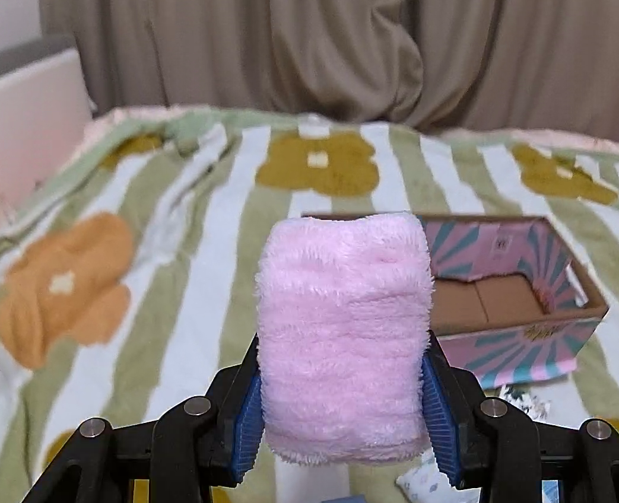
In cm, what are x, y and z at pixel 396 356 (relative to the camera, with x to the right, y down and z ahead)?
(2.4, 2.9, 9.7)

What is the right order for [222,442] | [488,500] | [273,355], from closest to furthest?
1. [488,500]
2. [222,442]
3. [273,355]

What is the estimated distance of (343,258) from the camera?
3.92 inches

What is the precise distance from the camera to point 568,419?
7.89 inches

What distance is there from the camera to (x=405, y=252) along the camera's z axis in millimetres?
99

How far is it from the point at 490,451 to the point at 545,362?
0.210 meters

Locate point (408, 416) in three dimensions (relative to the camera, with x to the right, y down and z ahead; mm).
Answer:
(28, 48, 96)

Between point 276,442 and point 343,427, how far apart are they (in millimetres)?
23

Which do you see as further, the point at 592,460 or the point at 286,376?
the point at 286,376

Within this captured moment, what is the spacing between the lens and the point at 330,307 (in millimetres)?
96

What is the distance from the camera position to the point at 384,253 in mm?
99

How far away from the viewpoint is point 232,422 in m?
0.077

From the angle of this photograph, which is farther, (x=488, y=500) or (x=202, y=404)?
(x=202, y=404)

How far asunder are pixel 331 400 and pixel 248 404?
0.084 ft

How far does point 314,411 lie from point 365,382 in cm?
1.7

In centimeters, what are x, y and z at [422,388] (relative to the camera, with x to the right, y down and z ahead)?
(3.3, 4.0, 9.7)

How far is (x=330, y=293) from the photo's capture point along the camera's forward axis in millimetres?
96

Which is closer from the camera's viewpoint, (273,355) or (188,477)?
(188,477)

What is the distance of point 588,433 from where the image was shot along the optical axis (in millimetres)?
57

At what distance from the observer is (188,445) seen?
0.067 metres

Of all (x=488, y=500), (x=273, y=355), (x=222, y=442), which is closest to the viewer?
(x=488, y=500)

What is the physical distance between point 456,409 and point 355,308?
3.8 centimetres
